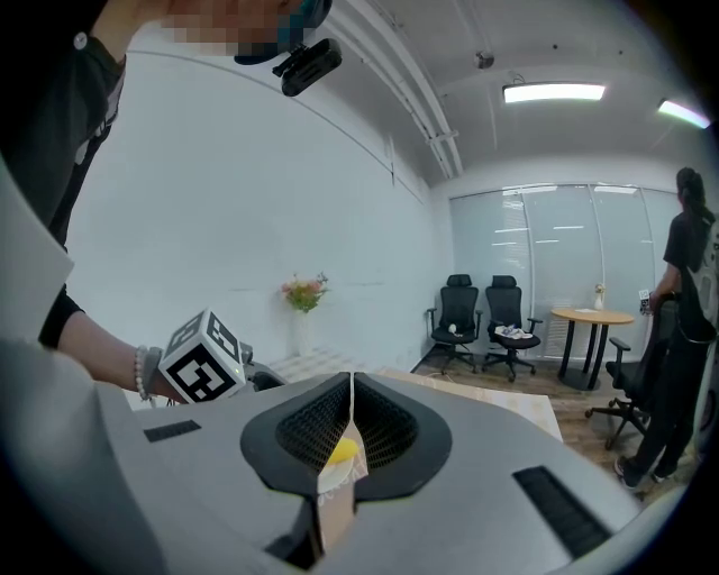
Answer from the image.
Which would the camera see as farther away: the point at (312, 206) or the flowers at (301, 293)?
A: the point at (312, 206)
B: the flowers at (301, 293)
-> A
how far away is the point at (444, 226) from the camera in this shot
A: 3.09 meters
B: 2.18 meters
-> B
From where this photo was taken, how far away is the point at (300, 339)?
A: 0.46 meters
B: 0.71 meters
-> B
